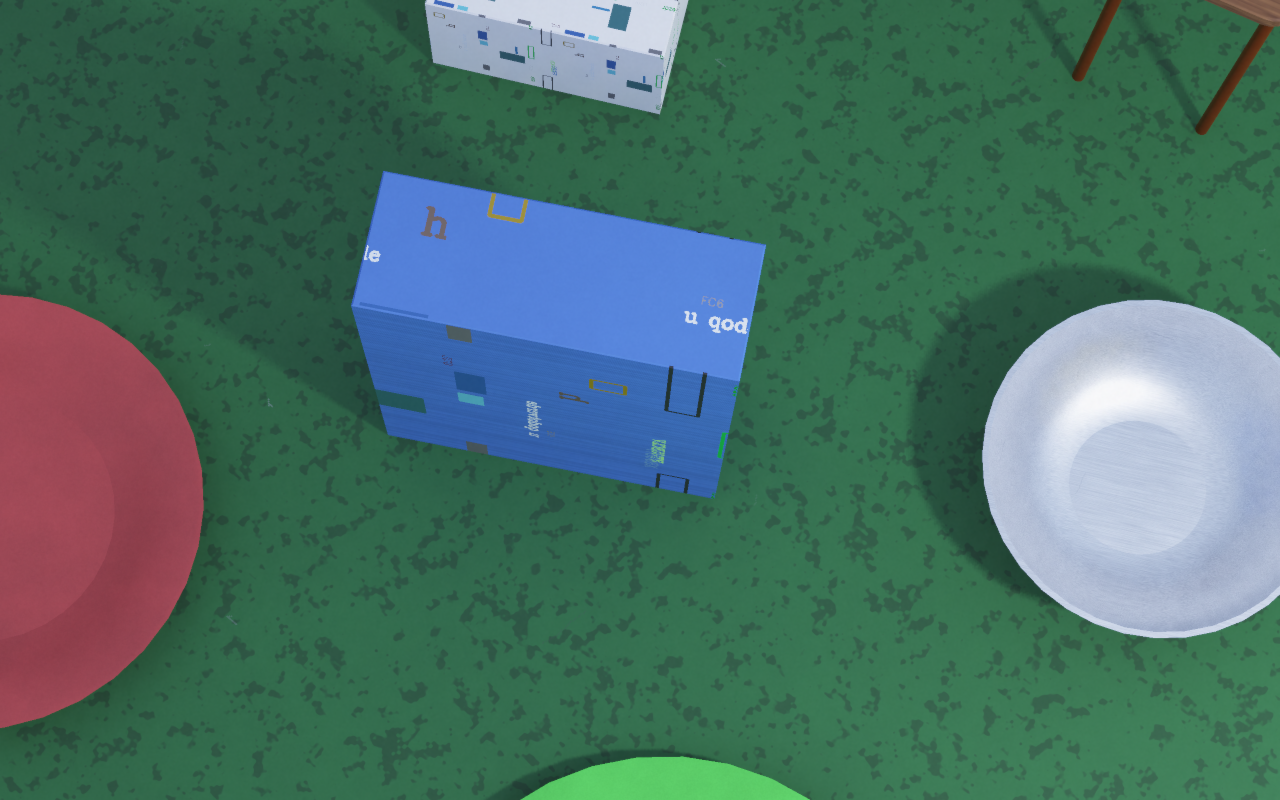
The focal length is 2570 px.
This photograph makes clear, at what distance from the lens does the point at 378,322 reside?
1.13 m

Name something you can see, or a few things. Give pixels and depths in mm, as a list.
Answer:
- box (554, 332): 1112 mm

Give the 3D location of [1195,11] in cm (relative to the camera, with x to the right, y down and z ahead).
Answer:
(30.3, -21.2, 140.0)

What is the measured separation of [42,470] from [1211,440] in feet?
1.97

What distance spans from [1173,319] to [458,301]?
40.2 centimetres

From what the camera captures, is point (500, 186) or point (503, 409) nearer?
point (503, 409)

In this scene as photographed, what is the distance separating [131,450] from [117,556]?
0.06 m

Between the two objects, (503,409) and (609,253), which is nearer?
(609,253)

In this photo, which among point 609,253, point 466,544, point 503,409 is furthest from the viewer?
point 466,544

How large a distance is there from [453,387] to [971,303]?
0.990 feet

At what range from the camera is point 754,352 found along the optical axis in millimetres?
1342

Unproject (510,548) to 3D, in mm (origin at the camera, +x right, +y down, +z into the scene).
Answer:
(-66, 76, 1312)

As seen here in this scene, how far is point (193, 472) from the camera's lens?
1.29 m

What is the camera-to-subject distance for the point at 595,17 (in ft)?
4.29

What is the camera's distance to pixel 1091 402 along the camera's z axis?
1332 mm

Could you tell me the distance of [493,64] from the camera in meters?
1.36

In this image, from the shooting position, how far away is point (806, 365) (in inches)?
52.80

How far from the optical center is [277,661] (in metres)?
1.29
